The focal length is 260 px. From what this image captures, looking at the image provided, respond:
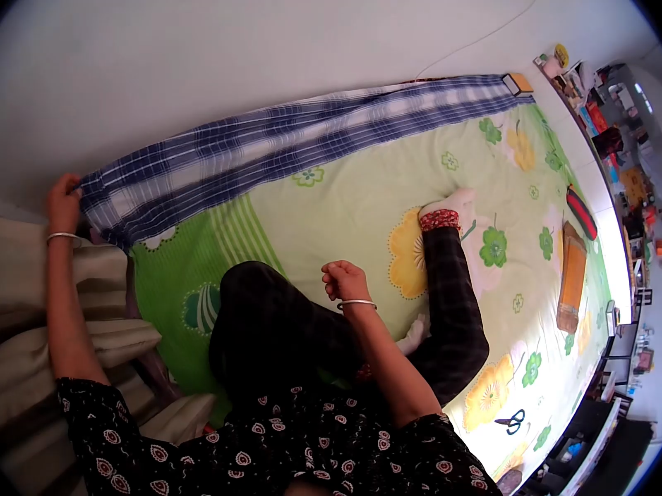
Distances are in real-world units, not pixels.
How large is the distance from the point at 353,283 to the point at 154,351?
469 mm

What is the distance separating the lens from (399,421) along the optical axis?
1.029 ft

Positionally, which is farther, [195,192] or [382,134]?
[382,134]

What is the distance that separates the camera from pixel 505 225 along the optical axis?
2.493ft

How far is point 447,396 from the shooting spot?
42.7cm

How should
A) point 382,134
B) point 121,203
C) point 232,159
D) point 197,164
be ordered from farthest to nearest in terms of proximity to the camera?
point 382,134 > point 232,159 > point 197,164 > point 121,203

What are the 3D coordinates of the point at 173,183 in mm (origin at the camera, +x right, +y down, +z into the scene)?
(-306, -126, 420)

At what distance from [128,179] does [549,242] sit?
1.429 metres

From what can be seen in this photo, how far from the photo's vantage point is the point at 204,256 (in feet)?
1.718

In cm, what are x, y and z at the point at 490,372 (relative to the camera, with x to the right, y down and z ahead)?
(52.9, 40.8, 64.8)

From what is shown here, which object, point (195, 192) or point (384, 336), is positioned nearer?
point (384, 336)

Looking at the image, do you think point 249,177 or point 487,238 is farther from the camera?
point 487,238

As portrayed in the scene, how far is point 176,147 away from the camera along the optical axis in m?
0.370

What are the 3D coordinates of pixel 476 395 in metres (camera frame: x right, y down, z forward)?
(0.470, 0.474, 0.622)

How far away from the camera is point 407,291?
62.8 cm

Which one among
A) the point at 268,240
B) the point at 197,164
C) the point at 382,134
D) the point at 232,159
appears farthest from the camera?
the point at 382,134

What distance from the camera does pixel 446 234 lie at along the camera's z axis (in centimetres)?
61.5

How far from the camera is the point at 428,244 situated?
64.1cm

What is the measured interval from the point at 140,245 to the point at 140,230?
0.158 feet

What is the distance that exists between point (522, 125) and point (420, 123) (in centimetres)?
79.5

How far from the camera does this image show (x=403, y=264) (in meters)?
0.643

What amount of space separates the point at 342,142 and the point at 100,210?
0.603m

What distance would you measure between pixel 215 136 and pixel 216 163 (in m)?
0.055
